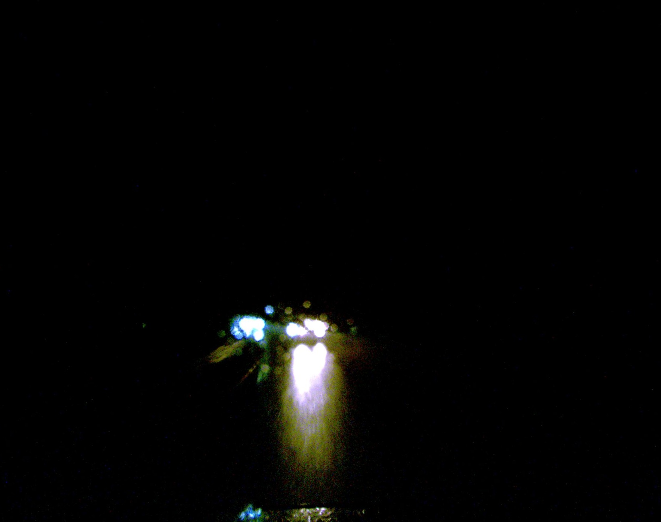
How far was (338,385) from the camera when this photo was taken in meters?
8.42

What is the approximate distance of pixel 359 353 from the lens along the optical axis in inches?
606

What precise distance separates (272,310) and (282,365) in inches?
2057

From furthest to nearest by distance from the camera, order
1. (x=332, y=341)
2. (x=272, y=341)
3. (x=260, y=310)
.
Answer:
(x=260, y=310)
(x=272, y=341)
(x=332, y=341)

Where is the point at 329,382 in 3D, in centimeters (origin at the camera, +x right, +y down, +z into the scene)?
(-2, 302, 885)

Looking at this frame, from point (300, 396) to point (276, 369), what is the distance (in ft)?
14.4

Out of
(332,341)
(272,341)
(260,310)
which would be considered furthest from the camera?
(260,310)

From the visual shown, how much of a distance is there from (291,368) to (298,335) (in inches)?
432

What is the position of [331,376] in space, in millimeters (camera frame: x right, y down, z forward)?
(22, 3152, 9730)

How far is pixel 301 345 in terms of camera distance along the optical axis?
22.0 metres

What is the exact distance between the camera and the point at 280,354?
52.6ft

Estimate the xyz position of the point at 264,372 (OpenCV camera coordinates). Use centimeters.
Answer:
(-204, 342, 1098)

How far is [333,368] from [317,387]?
2.90 meters

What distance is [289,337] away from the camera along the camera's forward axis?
2874 centimetres

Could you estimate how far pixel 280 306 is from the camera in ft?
193

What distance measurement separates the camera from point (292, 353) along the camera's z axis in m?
16.2

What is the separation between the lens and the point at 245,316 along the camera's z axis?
255ft

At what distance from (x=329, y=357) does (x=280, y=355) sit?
2.58m

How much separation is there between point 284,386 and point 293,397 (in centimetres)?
130

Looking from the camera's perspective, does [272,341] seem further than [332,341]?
Yes

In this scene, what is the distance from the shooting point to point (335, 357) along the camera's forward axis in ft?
46.7

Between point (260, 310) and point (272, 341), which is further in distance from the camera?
point (260, 310)
